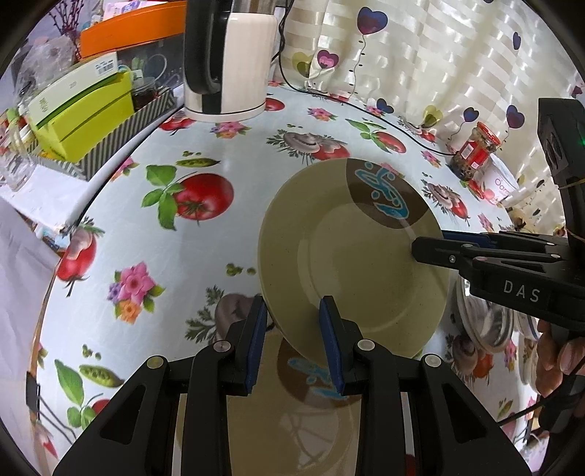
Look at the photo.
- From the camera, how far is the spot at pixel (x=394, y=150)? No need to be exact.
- about 35 cm
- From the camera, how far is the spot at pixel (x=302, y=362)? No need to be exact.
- about 14 cm
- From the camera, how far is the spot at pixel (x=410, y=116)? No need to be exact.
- about 42 cm
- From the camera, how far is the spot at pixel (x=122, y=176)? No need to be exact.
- about 21 cm
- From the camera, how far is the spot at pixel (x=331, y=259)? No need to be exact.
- about 14 cm
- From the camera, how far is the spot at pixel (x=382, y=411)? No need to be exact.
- about 5 cm
